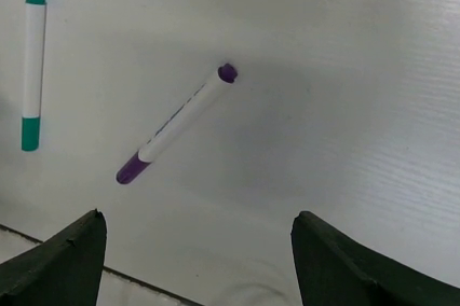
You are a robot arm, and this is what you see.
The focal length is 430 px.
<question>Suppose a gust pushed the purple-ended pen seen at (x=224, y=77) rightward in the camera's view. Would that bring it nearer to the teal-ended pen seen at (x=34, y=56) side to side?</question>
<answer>No.</answer>
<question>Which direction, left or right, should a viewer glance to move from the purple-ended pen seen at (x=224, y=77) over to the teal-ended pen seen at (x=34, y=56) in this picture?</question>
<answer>Left.</answer>
